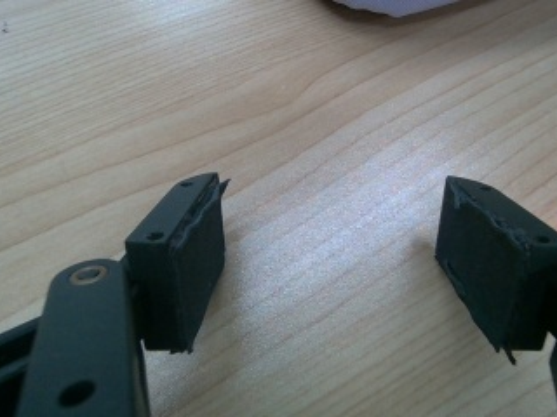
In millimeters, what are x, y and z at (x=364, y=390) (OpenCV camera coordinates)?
(21, 44, 90)

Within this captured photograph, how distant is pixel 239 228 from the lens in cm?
11.1

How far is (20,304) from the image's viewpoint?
104mm

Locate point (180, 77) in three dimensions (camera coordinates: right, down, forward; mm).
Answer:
(-35, -47, 138)

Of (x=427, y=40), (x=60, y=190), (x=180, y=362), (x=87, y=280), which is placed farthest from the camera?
(x=427, y=40)

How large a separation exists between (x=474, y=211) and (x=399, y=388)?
0.153ft

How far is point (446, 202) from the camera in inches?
3.46

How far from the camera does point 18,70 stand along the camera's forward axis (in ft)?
0.467

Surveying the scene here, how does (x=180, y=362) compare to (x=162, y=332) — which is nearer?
(x=162, y=332)

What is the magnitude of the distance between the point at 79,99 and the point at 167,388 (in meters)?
0.100

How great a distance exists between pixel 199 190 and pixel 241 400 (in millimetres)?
51

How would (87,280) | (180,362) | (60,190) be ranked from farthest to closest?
(60,190) > (180,362) > (87,280)

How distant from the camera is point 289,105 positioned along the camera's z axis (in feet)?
0.429

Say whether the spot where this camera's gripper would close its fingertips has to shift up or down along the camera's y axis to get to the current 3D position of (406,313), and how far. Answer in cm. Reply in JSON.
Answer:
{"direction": "down", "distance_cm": 3.2}

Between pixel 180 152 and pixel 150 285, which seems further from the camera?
pixel 180 152

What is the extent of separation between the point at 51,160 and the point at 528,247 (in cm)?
13.2

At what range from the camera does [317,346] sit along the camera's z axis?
95 millimetres

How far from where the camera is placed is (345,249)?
10.6 centimetres

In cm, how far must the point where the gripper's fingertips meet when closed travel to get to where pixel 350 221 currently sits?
1.2

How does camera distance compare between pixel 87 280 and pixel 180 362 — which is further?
pixel 180 362

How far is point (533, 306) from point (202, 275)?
0.065m

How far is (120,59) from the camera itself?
0.143 metres

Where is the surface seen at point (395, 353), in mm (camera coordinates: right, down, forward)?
(30, 37, 93)

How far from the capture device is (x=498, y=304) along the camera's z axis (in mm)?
71

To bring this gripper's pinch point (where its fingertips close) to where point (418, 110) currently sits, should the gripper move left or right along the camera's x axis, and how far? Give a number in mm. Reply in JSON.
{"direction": "right", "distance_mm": 35}

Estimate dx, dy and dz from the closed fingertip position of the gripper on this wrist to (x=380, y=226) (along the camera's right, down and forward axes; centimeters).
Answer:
(1.7, 1.0, 0.2)
